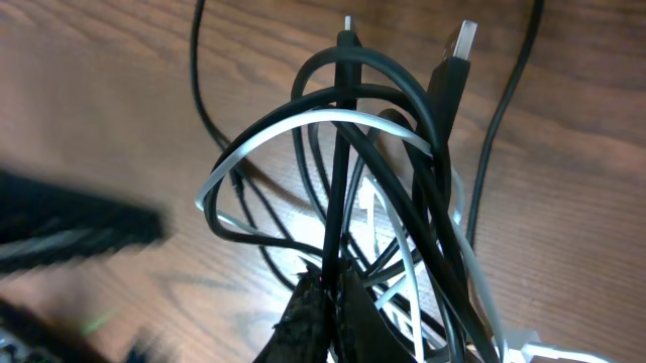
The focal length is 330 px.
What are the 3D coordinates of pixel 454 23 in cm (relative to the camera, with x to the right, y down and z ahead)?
(8.1, -9.4, 19.5)

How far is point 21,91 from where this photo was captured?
355 mm

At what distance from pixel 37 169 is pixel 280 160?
318mm

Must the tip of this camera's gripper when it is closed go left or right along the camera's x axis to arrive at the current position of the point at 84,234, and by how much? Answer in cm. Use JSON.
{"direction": "left", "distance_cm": 7.3}

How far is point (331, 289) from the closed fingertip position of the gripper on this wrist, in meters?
0.013

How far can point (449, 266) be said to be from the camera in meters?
0.087

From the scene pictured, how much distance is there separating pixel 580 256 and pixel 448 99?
0.169m

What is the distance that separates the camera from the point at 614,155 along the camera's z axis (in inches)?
7.13

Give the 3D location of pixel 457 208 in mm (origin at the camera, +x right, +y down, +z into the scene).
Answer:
(88, 18, 208)

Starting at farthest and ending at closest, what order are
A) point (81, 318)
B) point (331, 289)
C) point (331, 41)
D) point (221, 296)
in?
point (81, 318)
point (221, 296)
point (331, 41)
point (331, 289)

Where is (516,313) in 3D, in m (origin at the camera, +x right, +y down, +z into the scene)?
(0.131, 0.089, 0.217)

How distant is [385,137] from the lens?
0.224m

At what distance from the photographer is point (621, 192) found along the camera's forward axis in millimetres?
183

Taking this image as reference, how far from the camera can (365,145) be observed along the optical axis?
92mm

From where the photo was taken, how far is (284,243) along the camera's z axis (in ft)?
0.879

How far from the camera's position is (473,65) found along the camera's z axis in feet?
0.644

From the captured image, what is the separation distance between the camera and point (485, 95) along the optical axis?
19.8 centimetres

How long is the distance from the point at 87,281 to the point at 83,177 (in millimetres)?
131

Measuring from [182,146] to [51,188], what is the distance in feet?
0.704

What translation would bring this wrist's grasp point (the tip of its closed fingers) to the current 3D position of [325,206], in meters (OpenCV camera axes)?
(0.004, -0.015, 0.155)

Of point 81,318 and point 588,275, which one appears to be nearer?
point 588,275

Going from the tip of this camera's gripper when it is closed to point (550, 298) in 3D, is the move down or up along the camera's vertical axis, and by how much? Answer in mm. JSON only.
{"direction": "down", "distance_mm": 42}

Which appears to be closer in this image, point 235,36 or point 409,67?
point 409,67

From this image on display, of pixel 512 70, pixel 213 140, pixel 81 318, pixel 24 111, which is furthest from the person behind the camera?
pixel 81 318

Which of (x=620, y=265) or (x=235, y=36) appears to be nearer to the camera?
(x=620, y=265)

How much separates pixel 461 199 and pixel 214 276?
23.0cm

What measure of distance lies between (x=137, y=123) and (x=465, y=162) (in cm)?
28.3
